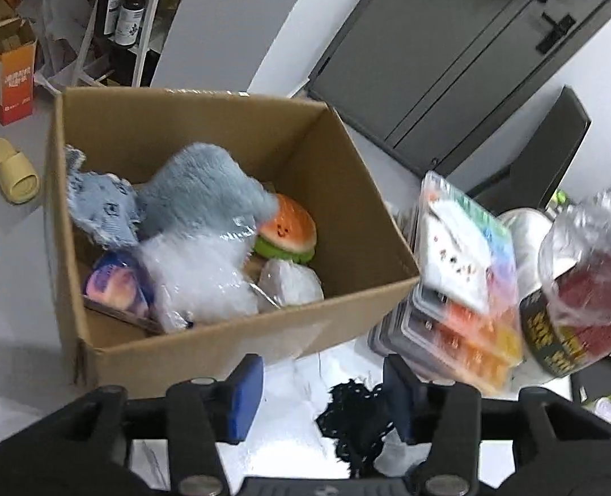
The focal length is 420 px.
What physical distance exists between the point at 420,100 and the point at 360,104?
0.276m

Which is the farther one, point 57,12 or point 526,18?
point 526,18

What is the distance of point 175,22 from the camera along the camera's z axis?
2.760ft

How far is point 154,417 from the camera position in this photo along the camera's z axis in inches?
3.51

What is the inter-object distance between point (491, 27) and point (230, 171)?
5.248 feet

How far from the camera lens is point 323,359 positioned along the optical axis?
12.18 inches

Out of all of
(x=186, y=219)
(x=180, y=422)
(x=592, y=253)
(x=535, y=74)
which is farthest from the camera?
(x=535, y=74)

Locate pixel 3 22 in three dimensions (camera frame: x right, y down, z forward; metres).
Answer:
(-0.857, -0.643, 0.830)

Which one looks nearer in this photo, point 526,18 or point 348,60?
point 526,18

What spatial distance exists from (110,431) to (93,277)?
176mm

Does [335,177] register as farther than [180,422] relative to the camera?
Yes

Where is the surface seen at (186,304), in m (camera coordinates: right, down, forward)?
(-0.061, 0.029, 0.208)

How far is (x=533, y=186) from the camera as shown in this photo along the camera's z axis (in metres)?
1.402

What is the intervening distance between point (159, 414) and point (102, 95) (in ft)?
0.638

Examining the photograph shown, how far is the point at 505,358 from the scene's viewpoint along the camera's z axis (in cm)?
32.9

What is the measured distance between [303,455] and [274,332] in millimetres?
111

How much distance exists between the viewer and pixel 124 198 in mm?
225

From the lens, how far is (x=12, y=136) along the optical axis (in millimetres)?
1001

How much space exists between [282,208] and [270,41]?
0.656 meters

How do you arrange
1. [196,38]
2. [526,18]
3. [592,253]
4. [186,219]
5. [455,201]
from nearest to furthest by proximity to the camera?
[186,219]
[592,253]
[455,201]
[196,38]
[526,18]

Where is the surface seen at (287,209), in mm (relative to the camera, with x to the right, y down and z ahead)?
(-14, -29, 314)

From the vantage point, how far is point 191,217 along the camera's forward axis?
22.9cm

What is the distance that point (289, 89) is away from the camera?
1.548 metres
